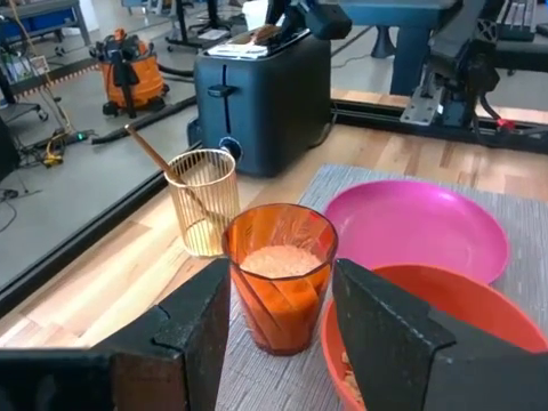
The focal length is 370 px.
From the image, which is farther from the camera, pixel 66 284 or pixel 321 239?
pixel 66 284

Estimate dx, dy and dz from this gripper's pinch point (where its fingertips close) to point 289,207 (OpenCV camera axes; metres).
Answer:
(0.010, -0.019, 0.211)

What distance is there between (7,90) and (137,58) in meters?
1.23

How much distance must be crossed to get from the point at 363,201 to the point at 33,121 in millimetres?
3575

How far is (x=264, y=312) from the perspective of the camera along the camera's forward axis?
0.925 feet

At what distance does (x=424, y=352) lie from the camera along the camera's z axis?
0.204 feet

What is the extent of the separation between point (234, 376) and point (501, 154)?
1.771 ft

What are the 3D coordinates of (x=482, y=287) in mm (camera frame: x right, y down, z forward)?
(160, 63, 294)

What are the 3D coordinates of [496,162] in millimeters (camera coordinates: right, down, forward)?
(338, -65, 587)

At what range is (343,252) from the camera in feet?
1.38

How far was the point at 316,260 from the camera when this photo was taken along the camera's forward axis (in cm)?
31.1

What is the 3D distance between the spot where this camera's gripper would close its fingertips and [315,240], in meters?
0.21

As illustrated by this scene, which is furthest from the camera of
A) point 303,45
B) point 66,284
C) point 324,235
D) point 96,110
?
point 96,110

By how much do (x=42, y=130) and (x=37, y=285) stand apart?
316.8 cm

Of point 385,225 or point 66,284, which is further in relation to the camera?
point 385,225

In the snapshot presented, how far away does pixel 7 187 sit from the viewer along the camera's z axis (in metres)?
2.29

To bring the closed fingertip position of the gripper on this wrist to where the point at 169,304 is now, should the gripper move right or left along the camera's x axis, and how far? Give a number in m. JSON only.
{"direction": "left", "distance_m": 0.024}

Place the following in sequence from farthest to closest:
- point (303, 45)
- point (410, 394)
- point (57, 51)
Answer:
1. point (57, 51)
2. point (303, 45)
3. point (410, 394)

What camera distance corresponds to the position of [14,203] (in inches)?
83.98

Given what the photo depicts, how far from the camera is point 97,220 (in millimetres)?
473

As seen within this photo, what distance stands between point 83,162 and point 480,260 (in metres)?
2.67

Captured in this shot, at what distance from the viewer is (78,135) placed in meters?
2.85

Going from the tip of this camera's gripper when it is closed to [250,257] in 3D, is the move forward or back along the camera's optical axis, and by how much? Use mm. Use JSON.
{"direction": "forward", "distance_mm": 212}

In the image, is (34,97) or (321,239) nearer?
(321,239)

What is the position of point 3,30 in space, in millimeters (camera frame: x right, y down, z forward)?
(-2350, -1528, 3053)

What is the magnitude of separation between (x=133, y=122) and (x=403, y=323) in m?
3.32

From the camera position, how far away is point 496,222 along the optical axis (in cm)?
42.7
